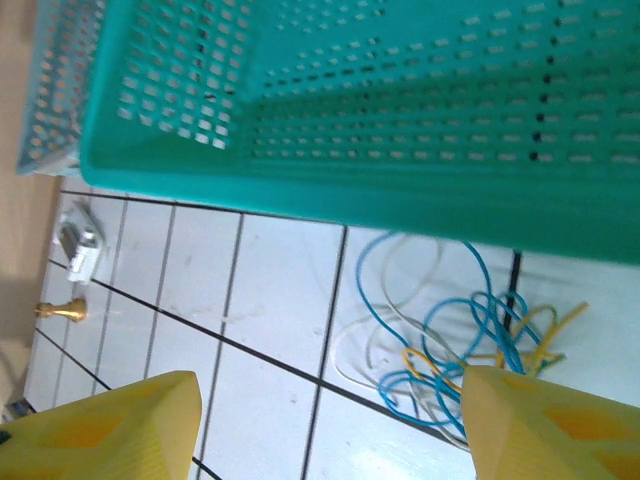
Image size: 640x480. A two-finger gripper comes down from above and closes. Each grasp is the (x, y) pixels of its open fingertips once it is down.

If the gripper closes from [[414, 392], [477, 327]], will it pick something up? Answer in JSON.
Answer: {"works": false, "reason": "blocked"}

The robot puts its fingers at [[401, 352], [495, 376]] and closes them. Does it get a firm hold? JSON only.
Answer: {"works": true}

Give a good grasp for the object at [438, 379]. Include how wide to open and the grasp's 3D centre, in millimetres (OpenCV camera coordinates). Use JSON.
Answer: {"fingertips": [[430, 329], [430, 429]], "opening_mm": 49, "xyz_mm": [55, 67, 196]}

